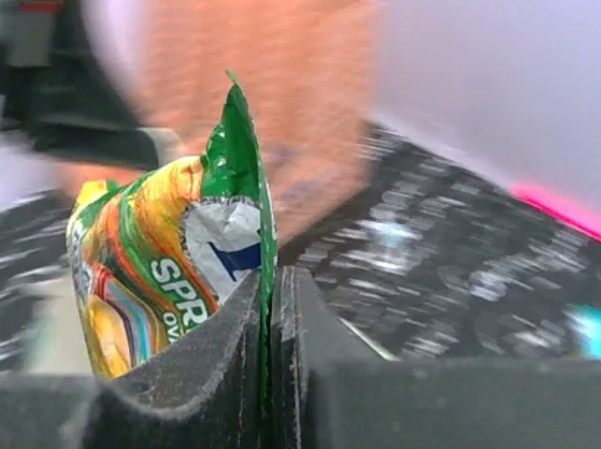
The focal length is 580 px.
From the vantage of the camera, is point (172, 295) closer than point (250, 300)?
No

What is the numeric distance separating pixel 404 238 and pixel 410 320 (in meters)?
0.133

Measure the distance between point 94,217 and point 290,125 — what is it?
638 millimetres

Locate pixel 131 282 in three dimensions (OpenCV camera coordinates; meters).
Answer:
(-0.047, 0.016, 0.162)

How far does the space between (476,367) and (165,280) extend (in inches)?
5.11

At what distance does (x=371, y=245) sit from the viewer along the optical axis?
2.446 feet

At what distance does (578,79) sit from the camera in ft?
2.336

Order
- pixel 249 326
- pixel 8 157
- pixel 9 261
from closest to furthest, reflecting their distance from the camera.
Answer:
pixel 249 326, pixel 9 261, pixel 8 157

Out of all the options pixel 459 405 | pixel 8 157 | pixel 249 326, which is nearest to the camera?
pixel 459 405

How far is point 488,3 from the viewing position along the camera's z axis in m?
0.752

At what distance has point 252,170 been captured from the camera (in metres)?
0.141

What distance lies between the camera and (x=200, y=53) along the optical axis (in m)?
0.827

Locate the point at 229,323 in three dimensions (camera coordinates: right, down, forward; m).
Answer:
(-0.012, 0.017, 0.102)

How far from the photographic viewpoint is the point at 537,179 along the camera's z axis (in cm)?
82.0

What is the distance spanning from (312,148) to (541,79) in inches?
12.44

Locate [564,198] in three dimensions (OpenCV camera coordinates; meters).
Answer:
(0.370, -0.036, 0.802)

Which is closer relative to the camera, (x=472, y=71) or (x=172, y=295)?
(x=172, y=295)

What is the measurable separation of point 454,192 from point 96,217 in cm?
70.4

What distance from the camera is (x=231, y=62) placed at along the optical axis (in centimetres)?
77.4

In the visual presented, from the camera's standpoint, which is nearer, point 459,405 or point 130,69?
point 459,405

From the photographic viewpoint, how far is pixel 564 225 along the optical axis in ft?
2.525

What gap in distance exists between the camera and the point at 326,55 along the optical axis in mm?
661

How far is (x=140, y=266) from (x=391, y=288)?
0.560 meters
